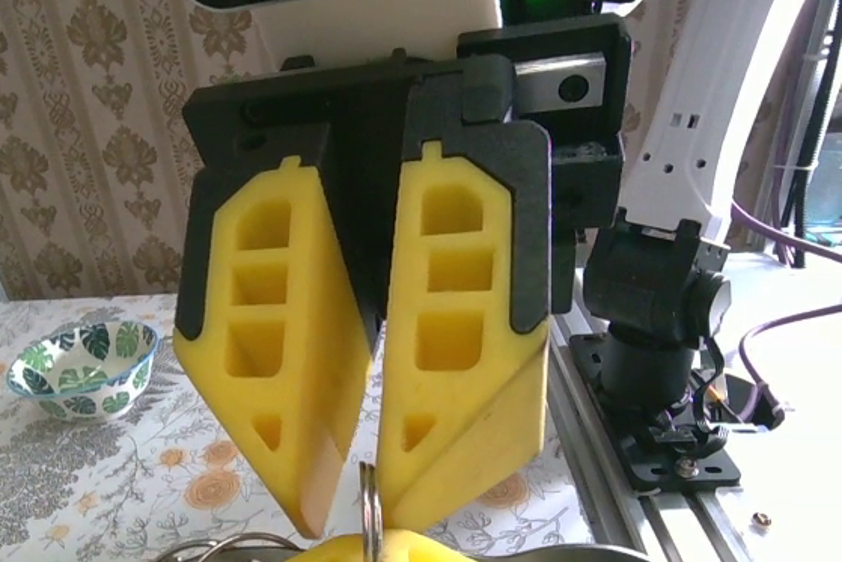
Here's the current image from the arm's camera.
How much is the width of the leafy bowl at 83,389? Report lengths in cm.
Probably around 11.7 centimetres.

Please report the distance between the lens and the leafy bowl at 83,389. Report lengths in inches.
It's 17.9 inches away.

